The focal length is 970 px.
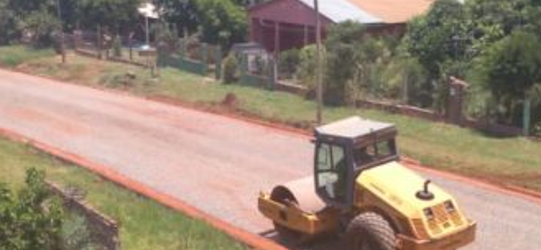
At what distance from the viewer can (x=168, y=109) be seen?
37.3 metres

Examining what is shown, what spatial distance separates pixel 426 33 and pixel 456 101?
18.8 feet

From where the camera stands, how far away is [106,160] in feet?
91.1

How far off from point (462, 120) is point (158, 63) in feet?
74.9

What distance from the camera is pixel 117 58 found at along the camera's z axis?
5219 centimetres

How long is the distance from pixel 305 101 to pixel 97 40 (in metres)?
23.6

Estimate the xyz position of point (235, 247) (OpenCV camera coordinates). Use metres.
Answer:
(-0.64, 2.27, 17.88)

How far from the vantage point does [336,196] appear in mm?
17011

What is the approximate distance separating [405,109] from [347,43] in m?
5.46

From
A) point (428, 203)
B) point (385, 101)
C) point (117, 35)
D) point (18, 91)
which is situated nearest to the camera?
point (428, 203)

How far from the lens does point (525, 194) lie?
22.0 m

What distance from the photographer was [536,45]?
28.4 m

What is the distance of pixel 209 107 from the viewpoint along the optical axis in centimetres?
3661

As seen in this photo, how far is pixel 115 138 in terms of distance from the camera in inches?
1222

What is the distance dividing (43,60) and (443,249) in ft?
137

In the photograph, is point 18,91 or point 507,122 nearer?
point 507,122

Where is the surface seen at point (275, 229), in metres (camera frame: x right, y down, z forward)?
(0.10, 2.12, 19.60)

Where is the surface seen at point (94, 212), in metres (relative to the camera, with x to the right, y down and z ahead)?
(-3.20, 1.60, 17.51)

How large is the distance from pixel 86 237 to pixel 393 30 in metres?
30.4

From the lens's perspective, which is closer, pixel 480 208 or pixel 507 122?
pixel 480 208

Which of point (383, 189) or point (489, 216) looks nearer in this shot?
point (383, 189)

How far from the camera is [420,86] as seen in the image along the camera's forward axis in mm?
32827

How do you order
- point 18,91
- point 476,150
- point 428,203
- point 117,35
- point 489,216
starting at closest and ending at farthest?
point 428,203
point 489,216
point 476,150
point 18,91
point 117,35
